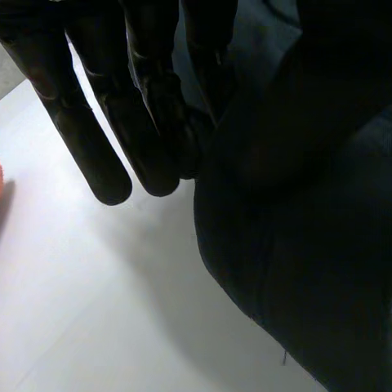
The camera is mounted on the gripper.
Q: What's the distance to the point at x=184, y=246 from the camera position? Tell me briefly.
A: Looks like 167 millimeters.
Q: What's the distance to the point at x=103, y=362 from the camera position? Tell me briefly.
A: Looks like 144 millimeters.
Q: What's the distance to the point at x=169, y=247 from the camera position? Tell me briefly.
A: Looks like 170 millimeters.
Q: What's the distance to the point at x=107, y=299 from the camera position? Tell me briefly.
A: Looks like 167 millimeters.
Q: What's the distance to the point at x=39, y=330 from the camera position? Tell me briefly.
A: Looks like 172 millimeters.
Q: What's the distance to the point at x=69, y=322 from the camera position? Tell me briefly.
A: Looks like 167 millimeters.
